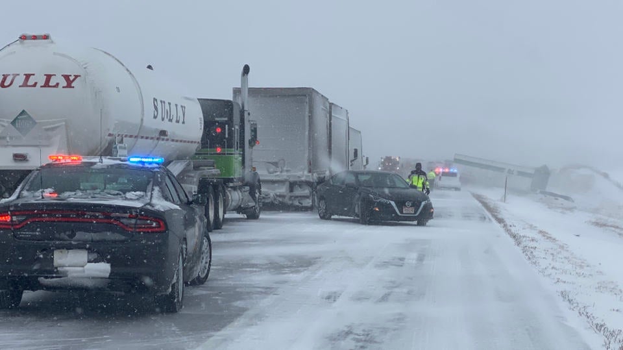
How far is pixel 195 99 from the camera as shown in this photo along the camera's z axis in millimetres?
18891

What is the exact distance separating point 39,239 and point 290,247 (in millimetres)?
8093

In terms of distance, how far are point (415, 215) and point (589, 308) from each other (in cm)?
1142

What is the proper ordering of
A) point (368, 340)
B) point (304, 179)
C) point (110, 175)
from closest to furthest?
1. point (368, 340)
2. point (110, 175)
3. point (304, 179)

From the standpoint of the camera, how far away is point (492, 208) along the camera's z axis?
35562mm

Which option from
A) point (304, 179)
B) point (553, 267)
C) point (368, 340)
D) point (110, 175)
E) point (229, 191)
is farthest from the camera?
point (304, 179)

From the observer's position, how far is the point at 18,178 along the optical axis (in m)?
12.6

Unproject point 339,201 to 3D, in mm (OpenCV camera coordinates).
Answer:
(760, 717, 22953)

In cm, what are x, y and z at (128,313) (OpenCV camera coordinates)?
(-183, 139, 851)

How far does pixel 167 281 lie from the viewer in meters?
7.94

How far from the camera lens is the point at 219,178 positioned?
20.8 meters

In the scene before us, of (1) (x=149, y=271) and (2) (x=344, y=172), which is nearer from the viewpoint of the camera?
(1) (x=149, y=271)

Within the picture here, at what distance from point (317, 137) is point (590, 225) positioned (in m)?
14.9

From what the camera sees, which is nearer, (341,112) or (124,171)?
(124,171)

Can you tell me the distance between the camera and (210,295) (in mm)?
9734

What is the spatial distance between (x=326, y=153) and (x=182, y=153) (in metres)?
12.3

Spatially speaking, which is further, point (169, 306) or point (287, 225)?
point (287, 225)

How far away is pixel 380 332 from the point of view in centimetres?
769

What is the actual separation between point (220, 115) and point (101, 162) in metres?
12.0

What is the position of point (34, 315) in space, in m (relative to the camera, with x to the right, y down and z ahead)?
(-2.70, 1.37, 8.30)

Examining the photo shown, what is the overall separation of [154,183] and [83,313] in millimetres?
1488

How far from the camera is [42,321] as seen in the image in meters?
8.02

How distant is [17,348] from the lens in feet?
22.5
